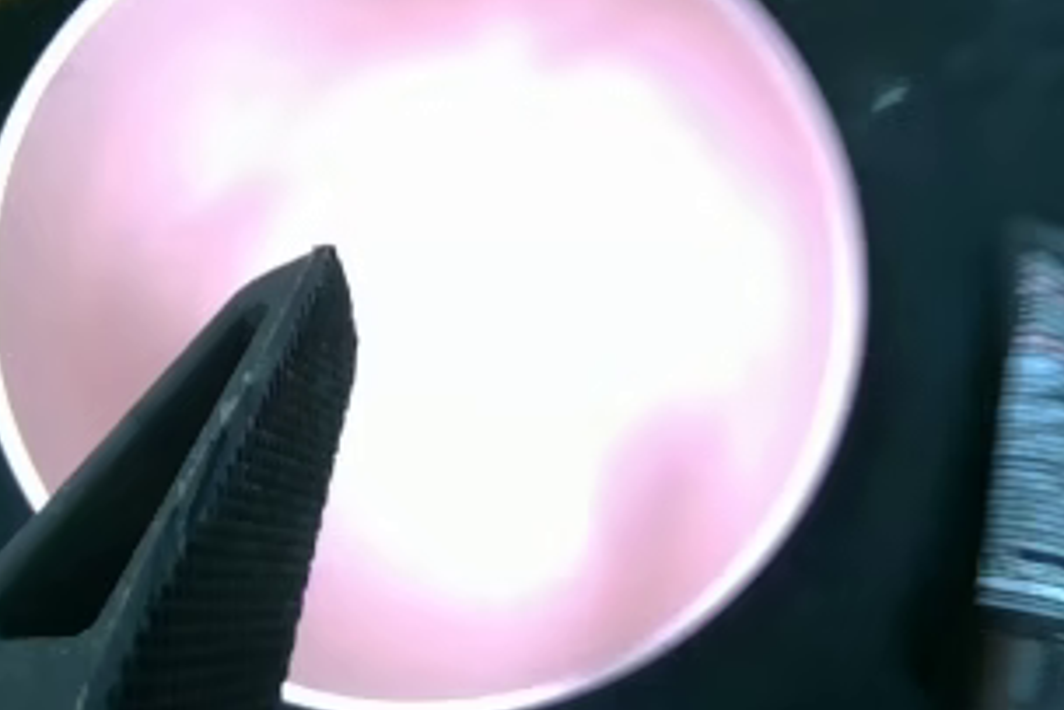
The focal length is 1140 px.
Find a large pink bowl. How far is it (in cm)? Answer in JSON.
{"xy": [425, 64], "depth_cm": 24.1}
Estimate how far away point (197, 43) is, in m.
0.206
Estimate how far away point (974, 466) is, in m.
0.282
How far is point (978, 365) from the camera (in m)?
0.283
